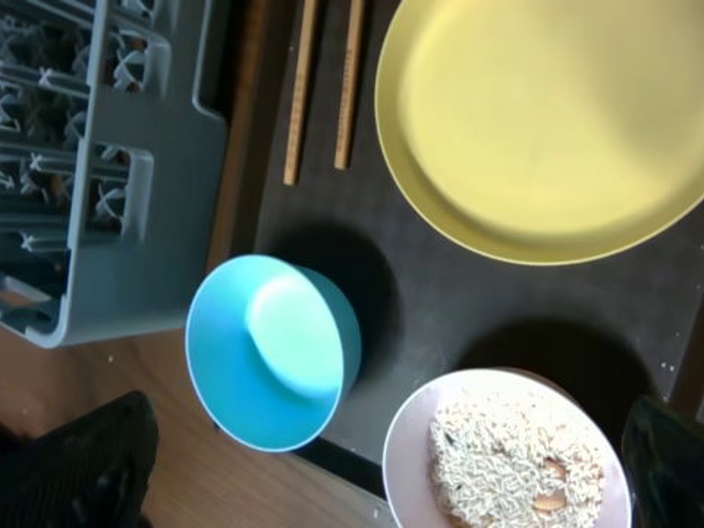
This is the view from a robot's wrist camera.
What move in the gripper's own frame would carry the fingertips to the white bowl at (407, 456)? Roughly is fine. Use a full sentence.
Relative to the gripper's fingertips, the white bowl at (407, 456) is positioned 12 mm right, 147 mm down and 133 mm forward.

tell me up or down in the wrist image to point at the yellow plate at (569, 109)
Use a full sentence.
Per the wrist feed, pointing the jaws at the yellow plate at (569, 109) needs a move up.

400 mm forward along the gripper axis — would that still leave it short of the yellow plate at (569, 109)?
No

Which side would I find the yellow plate at (569, 109) on relative to my fingers, left or right? Use a full sentence.
Compared with the jaws, the yellow plate at (569, 109) is off to the right.

